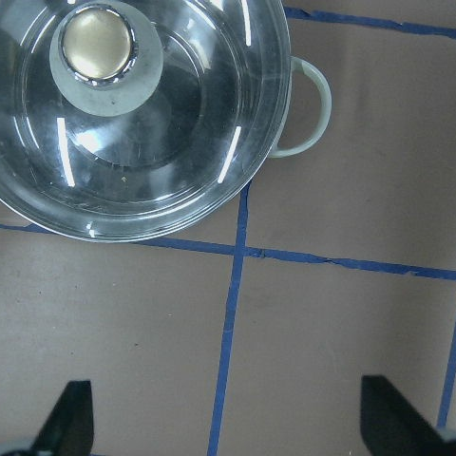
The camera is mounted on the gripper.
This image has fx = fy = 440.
**Question:** Which of the metallic-beige knob at (x=97, y=42) and the lid at (x=61, y=137) is the closer one to the gripper's fingertips?
**Answer:** the metallic-beige knob

**Question:** Hey, the place where the lid at (x=61, y=137) is: how would the pot handle at (x=301, y=66) have to move to get there, in the camera's left/right, up/down and forward/back? Report lengths in m.
**Answer:** 0.193 metres to the left; 0.033 metres down; 0.082 metres forward

